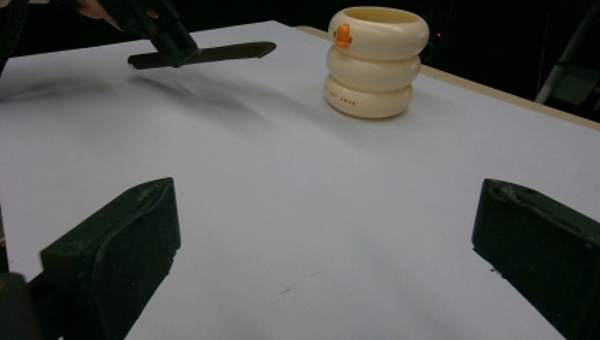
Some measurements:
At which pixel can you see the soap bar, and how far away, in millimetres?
not in this picture
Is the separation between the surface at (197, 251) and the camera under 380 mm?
yes
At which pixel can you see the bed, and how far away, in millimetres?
not in frame
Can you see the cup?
yes
